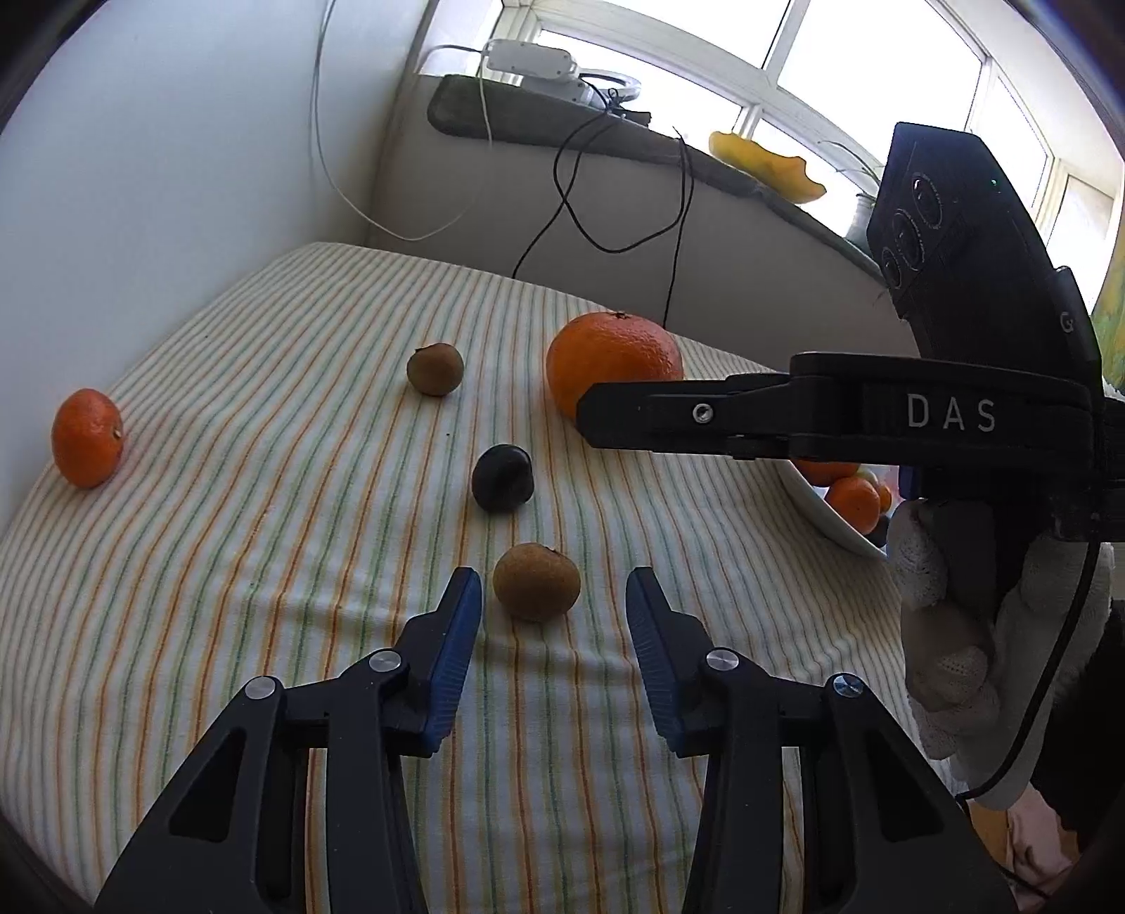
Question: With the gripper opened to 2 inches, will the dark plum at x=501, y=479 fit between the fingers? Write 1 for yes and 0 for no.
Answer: 1

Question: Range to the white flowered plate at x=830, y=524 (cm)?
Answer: 19.7 centimeters

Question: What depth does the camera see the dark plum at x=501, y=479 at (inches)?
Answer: 6.1 inches

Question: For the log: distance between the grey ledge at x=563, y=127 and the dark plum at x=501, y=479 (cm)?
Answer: 46.0 centimeters

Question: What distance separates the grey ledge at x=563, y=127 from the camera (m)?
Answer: 0.386 meters

